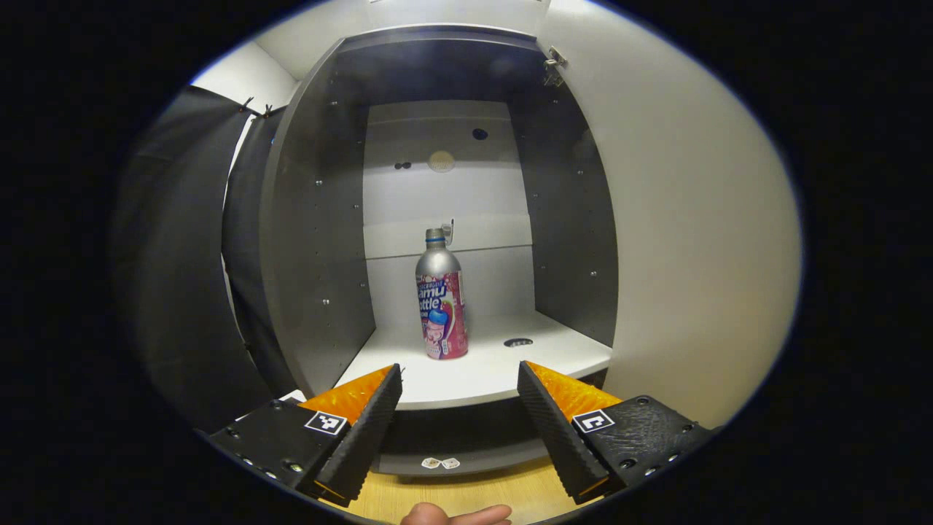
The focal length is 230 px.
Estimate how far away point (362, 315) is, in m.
0.373
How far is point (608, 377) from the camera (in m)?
0.229
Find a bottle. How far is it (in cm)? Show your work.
Pixel: (439, 274)
Endpoints: (418, 295), (462, 291)
Span in pixels = sqrt((462 - 418)^2 + (295 - 291)^2) = 44 px
Actual span ≈ 5.6 cm
Depth = focal length * actual span / span in pixels = 230 * 5.6 / 44 = 29.3 cm
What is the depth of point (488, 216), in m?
0.458
